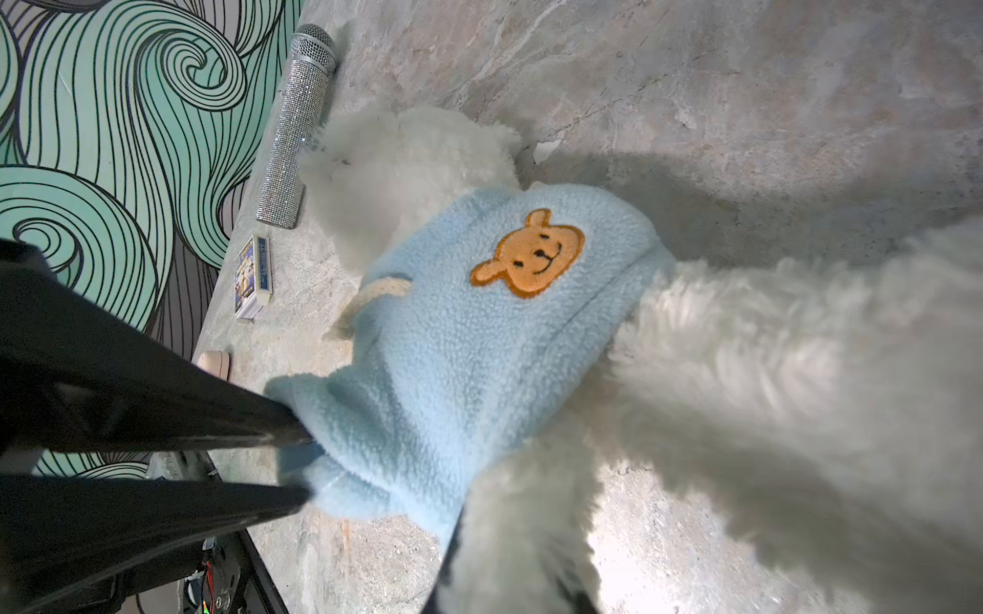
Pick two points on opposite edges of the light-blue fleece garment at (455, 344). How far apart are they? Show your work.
Physical size ~ 13.2 cm
Endpoints: (320, 507), (587, 187)
Size in the image = sqrt((587 - 320)**2 + (507 - 187)**2) = 417 px
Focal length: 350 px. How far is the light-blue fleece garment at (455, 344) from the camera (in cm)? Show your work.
Distance from the camera = focal length * physical size / size in the image = 350 * 13.2 / 417 = 11.1 cm
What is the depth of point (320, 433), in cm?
10.1
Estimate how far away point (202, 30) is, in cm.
51.6
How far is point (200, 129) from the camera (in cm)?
53.8
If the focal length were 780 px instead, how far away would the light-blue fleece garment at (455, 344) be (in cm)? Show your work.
Distance from the camera = focal length * physical size / size in the image = 780 * 13.2 / 417 = 24.7 cm
